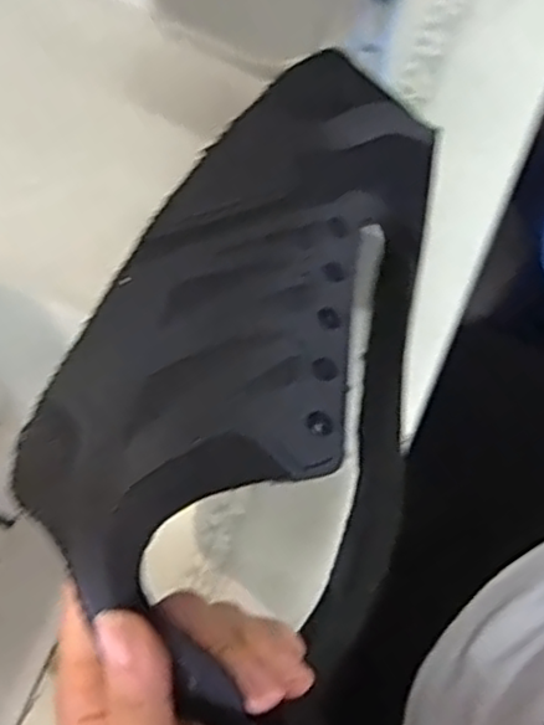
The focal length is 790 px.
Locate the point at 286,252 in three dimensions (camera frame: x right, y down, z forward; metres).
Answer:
(0.005, -0.038, 0.272)

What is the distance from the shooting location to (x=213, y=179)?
289 millimetres

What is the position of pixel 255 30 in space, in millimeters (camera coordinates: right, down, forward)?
(-7, -141, 330)

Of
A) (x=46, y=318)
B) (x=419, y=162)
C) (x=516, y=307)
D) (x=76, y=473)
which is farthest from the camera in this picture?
(x=516, y=307)

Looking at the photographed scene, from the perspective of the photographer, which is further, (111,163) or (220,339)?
(111,163)

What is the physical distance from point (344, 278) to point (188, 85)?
0.577 feet

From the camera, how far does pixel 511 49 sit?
396 millimetres

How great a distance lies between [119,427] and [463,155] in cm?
23.8

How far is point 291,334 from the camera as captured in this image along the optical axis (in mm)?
255

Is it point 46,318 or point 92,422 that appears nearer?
point 92,422

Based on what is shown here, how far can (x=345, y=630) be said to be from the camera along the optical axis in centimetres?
43.1

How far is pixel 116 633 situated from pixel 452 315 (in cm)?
23.3

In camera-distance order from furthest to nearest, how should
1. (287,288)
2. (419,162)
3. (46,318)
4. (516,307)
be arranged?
(516,307) > (46,318) > (419,162) > (287,288)

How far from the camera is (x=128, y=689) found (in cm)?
21.5

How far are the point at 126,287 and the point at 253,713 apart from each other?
0.138 meters

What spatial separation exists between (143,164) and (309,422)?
0.203 m

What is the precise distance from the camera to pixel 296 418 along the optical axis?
239 millimetres

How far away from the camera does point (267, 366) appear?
0.813ft

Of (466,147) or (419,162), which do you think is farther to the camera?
(466,147)

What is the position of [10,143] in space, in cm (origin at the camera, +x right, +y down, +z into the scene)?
(-12.7, -10.7, 38.5)

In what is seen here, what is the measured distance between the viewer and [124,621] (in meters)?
0.215

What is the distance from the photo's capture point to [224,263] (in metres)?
0.270

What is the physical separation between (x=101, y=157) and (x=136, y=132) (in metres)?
0.021
